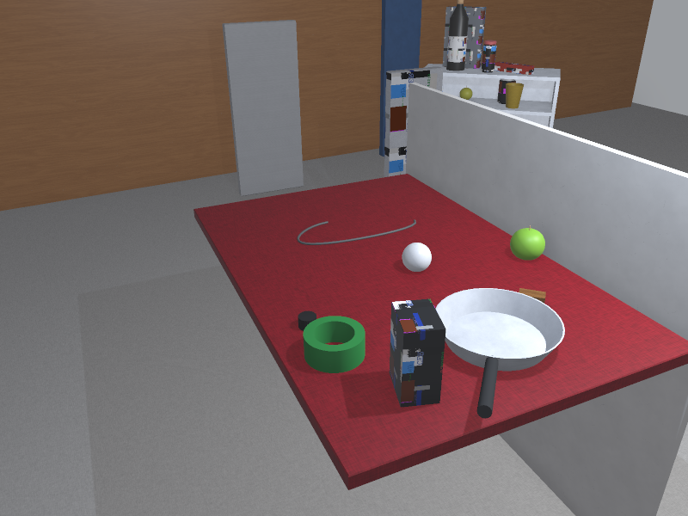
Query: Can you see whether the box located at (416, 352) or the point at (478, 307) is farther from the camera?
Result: the point at (478, 307)
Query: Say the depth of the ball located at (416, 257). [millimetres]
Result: roughly 1328mm
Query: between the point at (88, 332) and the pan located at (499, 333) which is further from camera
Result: the point at (88, 332)
